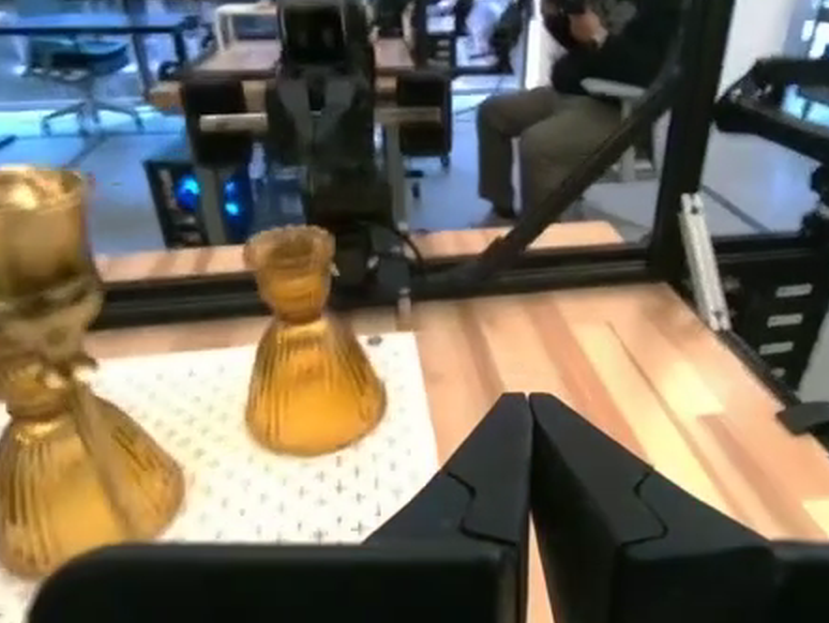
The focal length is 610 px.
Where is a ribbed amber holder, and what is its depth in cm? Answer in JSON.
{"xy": [317, 396], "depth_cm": 29.7}
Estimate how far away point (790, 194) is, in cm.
373.1
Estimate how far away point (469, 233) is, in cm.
89.0
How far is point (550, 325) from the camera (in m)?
0.702
